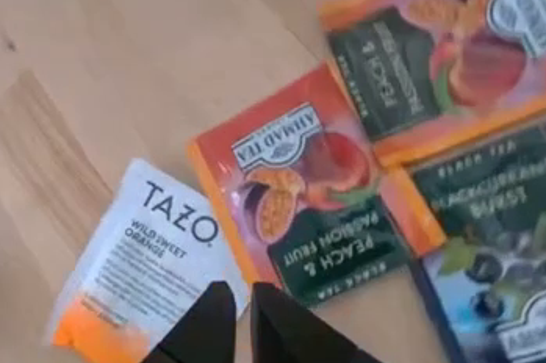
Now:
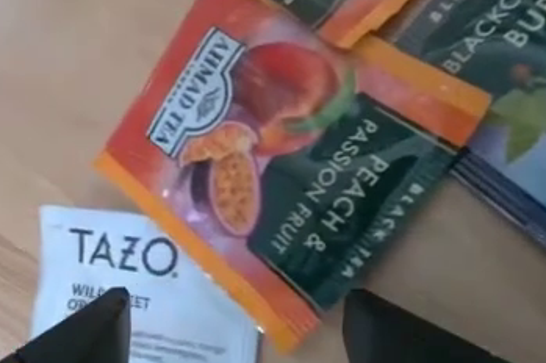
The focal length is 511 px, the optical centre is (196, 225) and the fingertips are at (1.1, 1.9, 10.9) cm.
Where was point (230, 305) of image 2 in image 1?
[240, 282]
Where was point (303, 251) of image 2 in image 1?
[300, 271]
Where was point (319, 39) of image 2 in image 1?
[371, 149]
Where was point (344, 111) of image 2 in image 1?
[364, 201]
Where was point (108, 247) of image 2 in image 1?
[170, 206]
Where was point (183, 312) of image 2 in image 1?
[205, 271]
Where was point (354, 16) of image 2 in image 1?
[395, 147]
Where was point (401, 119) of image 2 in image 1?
[393, 222]
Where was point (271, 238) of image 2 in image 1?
[284, 253]
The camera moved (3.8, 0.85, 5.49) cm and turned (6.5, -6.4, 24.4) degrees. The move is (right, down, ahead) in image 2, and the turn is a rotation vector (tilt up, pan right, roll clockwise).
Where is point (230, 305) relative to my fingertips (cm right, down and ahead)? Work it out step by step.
Match in image 1: (240, 282)
Lens distortion: small
Without the rotation = (240, 282) rotated by (-6.5, 6.4, -24.4) degrees = (331, 305)
Shift in x = 331 - 230 = 101 px
Pixels from centre = 331 - 196 = 135 px
Depth = (focal length * move right - pixels from centre * move ahead) / shift = (511 * 3.8 - 135 * 5.49) / 101 = (1941.8 - 741.15) / 101 = 1200.65 / 101 = 11.9 cm
Right of the camera = (x - centre x) * depth / focal length = (230 - 196) * 11.9 / 511 = 0.8 cm
Down from the camera = (y - centre y) * depth / focal length = (305 - 225) * 11.9 / 511 = 1.9 cm
Offset = (right, down, depth) - fingertips = (0.8, 1.9, 11.9) - (1.1, 1.9, 10.9) = (-0.3, 0.0, 1.0) cm
Between the fingers? maybe
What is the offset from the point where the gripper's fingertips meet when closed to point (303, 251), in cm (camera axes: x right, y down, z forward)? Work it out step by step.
Match in image 1: (300, 271)
Lens distortion: small
Without the rotation = (300, 271) rotated by (-6.5, 6.4, -24.4) degrees = (384, 269)
Shift in x = 384 - 303 = 81 px
Pixels from centre = 384 - 196 = 188 px
Depth = (focal length * move right - pixels from centre * move ahead) / shift = (511 * 3.8 - 188 * 5.49) / 81 = (1941.8 - 1032.12) / 81 = 909.68 / 81 = 11.2 cm
Right of the camera = (x - centre x) * depth / focal length = (303 - 196) * 11.2 / 511 = 2.3 cm
Down from the camera = (y - centre y) * depth / focal length = (251 - 225) * 11.2 / 511 = 0.6 cm
Offset = (right, down, depth) - fingertips = (2.3, 0.6, 11.2) - (1.1, 1.9, 10.9) = (1.2, -1.3, 0.3) cm
Between the fingers? maybe
